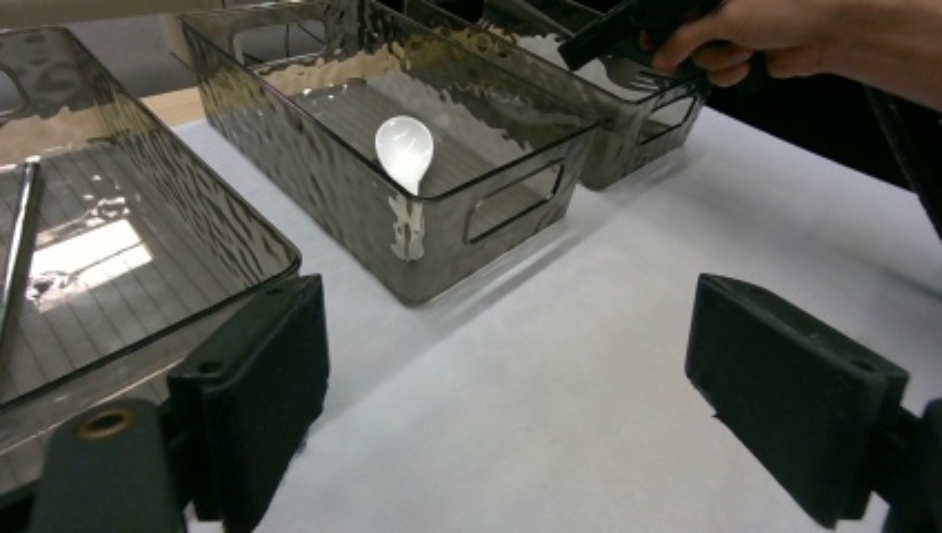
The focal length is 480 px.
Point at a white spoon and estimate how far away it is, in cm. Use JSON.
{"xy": [403, 149], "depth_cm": 35.1}
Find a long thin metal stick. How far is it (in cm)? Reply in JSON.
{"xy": [21, 236], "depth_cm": 26.5}
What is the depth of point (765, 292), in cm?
8.7
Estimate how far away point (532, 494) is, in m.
0.206
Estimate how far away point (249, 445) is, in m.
0.065
